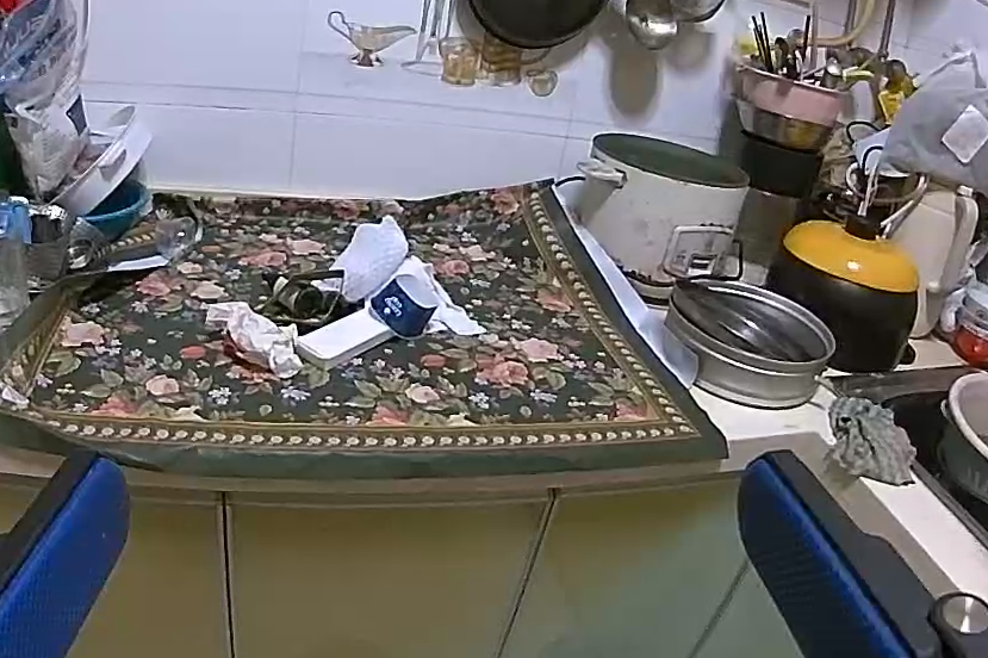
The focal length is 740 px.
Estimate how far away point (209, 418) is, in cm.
63.9
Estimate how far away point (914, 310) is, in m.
0.887
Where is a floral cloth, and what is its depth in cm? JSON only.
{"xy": [123, 372], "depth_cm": 68.1}
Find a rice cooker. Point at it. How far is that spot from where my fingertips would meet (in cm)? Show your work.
Where the fingertips would meet: pixel (431, 442), depth ≈ 13.1 cm
Rice cooker: pixel (659, 205), depth ≈ 95.3 cm
Forward = object depth - fingertip depth = 95.3 - 13.1 = 82.2 cm
Right of the fingertips ≈ 30.5 cm
Down from the fingertips ≈ -9.6 cm
Total distance = √(forward² + right² + down²) = √(82.2² + 30.5² + (-9.6)²) = 88.2 cm
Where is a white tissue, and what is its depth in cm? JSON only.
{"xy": [268, 345], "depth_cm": 72.4}
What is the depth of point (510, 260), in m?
1.092
